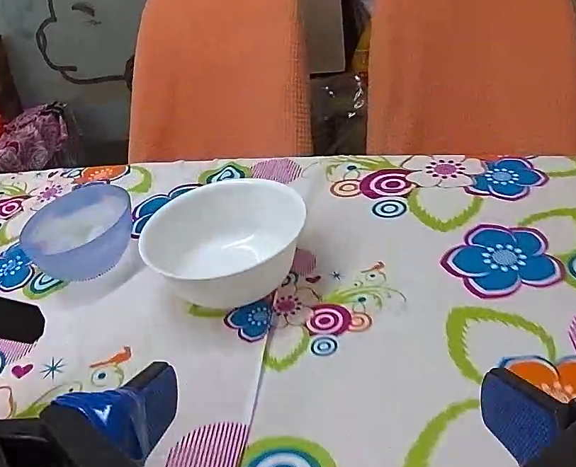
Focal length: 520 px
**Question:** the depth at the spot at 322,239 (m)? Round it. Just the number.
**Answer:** 0.40

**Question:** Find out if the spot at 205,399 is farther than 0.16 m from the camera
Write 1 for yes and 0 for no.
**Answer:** 1

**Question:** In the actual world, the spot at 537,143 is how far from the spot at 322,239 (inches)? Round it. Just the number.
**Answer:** 23

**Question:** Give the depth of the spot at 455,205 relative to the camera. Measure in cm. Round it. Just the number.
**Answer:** 41

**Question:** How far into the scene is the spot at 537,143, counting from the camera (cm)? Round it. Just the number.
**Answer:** 81

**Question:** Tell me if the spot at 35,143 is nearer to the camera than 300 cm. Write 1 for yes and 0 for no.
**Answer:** 1

